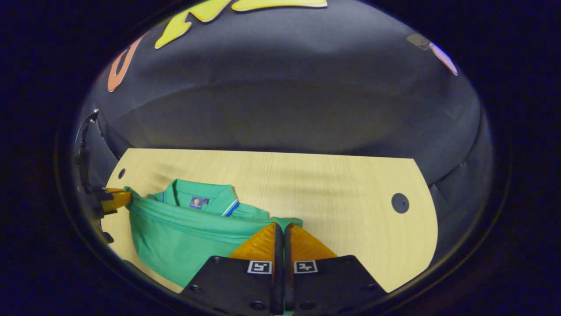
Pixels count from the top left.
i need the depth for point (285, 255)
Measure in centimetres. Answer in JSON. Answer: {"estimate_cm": 7.9}
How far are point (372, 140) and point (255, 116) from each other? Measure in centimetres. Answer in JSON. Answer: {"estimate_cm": 25.8}
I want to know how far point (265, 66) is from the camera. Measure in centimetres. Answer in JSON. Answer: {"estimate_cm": 16.5}
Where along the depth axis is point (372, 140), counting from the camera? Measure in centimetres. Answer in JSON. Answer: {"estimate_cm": 26.5}
